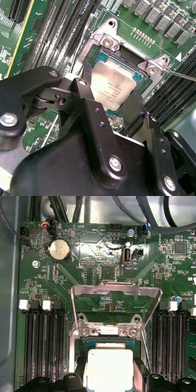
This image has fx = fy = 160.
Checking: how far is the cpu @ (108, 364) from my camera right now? 14.8 centimeters.
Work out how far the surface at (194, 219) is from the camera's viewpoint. 18.2 centimeters.
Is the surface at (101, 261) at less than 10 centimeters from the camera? No.
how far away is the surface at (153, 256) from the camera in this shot 16.5 centimeters.
